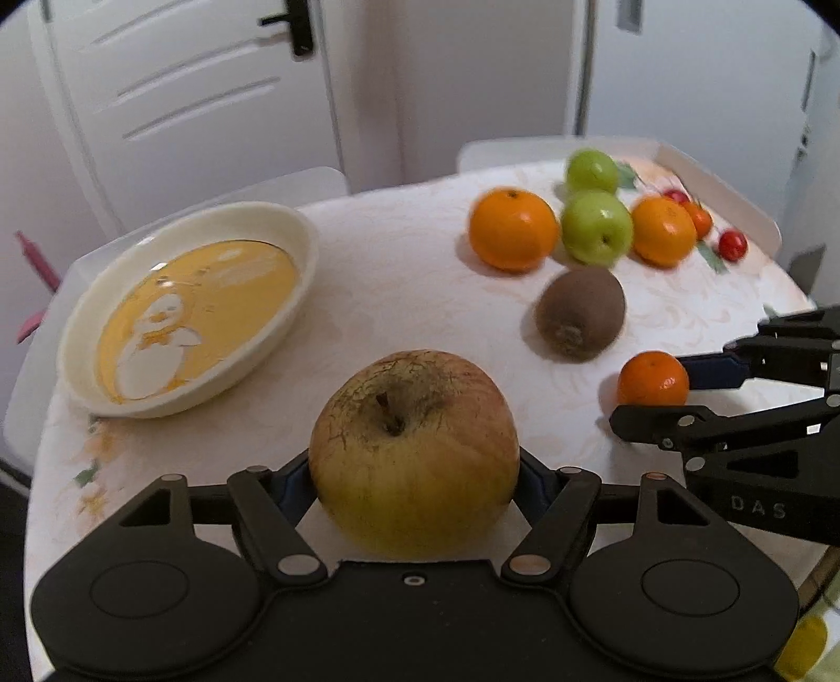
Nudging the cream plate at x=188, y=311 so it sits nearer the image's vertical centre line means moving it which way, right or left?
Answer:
right
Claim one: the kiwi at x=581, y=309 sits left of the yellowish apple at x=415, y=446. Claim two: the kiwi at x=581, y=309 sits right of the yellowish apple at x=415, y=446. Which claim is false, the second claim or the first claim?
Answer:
the first claim
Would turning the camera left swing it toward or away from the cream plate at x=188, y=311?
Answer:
toward
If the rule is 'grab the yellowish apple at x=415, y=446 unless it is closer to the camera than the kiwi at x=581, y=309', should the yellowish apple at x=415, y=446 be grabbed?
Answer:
no
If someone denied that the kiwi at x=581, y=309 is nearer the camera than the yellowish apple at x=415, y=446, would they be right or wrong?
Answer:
right
